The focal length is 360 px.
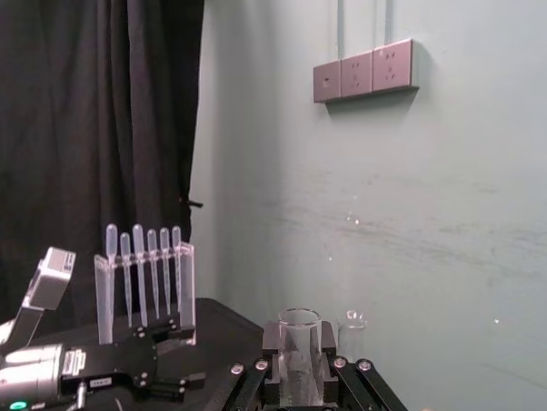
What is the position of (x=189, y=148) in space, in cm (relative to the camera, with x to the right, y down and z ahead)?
(-28.9, -19.5, 123.3)

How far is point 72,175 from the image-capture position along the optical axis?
1075mm

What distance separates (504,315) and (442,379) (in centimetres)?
20.3

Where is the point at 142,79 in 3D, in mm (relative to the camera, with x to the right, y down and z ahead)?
(-336, -322, 915)

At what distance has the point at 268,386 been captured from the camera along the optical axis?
0.468 feet

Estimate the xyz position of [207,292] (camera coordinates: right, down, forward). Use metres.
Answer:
(-0.272, 0.359, 1.479)

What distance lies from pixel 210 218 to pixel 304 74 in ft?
2.274

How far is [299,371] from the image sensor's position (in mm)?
147

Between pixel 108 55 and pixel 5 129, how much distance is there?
36.0 centimetres

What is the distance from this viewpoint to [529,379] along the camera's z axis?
607mm

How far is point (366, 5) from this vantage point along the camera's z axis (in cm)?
79.5

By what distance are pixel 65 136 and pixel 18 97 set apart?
15.3 centimetres

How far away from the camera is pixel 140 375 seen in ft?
1.279

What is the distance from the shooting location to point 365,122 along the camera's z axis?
0.824 m

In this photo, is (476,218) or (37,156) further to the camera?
(37,156)

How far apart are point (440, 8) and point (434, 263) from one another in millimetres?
494

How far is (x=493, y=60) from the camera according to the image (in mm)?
611

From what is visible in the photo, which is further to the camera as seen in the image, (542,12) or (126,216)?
(126,216)

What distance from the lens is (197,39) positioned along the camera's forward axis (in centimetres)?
121.1

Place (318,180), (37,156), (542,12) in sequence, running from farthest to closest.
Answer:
(37,156) > (318,180) > (542,12)

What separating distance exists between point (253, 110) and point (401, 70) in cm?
54.4

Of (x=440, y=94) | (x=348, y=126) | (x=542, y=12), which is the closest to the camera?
(x=542, y=12)
